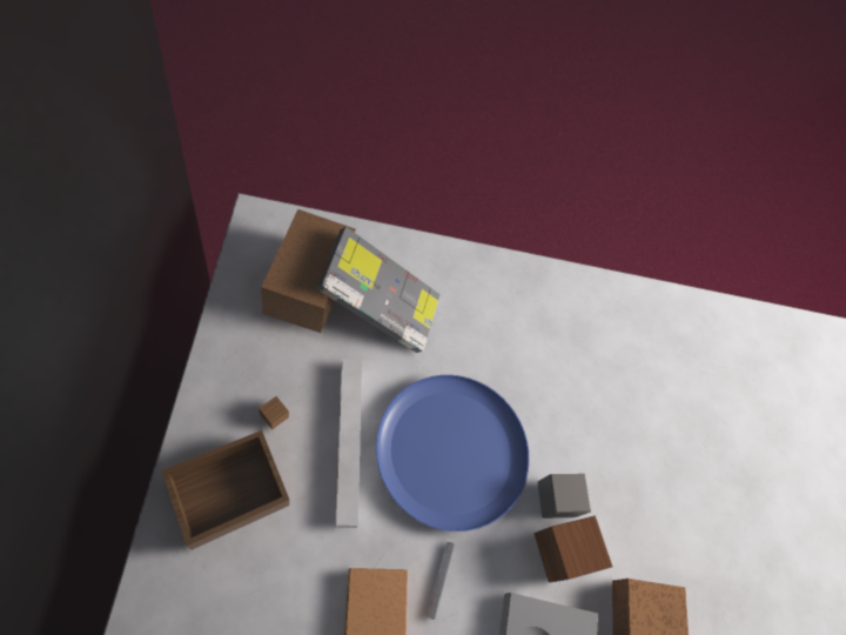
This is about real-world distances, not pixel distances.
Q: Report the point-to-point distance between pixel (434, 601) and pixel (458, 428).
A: 18 centimetres
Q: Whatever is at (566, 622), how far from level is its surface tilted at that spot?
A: 0 degrees
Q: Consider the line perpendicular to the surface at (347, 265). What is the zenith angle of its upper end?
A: 30 degrees
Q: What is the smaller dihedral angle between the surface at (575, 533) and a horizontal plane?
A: 0 degrees
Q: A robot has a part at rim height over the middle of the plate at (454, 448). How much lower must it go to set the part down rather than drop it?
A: 1 centimetre
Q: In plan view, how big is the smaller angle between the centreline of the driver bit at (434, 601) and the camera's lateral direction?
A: 73 degrees
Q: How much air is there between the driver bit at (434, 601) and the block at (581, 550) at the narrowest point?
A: 9 centimetres
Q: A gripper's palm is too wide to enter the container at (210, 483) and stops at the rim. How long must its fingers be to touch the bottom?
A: 3 centimetres
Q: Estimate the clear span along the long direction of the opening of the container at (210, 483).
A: 9 centimetres
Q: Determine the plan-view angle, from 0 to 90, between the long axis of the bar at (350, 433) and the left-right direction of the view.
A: 89 degrees
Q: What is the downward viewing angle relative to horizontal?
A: 62 degrees
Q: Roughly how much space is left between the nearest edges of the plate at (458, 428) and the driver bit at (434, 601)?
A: 1 centimetre
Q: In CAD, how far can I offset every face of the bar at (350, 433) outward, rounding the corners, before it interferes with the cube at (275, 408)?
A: 6 centimetres
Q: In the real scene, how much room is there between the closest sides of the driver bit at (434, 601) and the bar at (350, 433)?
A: 10 centimetres
